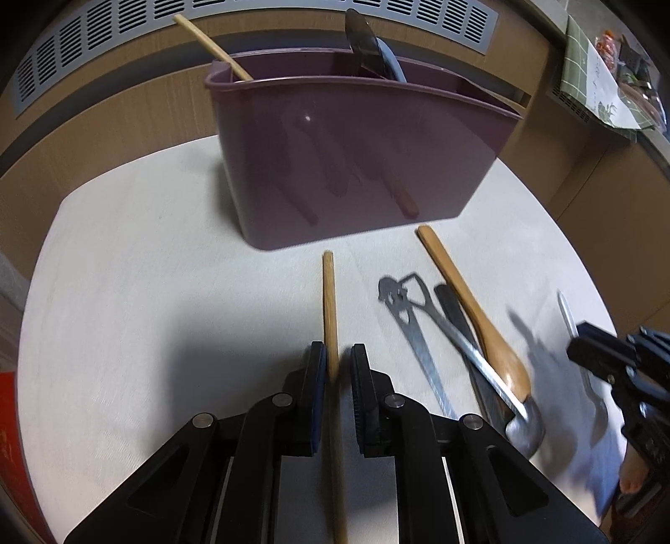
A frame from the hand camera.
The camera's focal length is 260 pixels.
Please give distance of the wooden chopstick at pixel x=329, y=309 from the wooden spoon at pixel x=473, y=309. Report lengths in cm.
The distance is about 9.1 cm.
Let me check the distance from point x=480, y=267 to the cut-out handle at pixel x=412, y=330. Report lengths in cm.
They're about 8.3 cm apart.
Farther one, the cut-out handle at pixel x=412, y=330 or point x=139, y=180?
Point x=139, y=180 is further.
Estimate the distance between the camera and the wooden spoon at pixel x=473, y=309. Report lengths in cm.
Roughly 14.7 cm from the viewpoint.
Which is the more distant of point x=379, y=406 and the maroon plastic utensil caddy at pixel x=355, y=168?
The maroon plastic utensil caddy at pixel x=355, y=168, I'd say.
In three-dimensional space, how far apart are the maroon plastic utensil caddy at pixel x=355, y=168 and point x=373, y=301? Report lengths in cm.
Straight line: 7.4 cm.
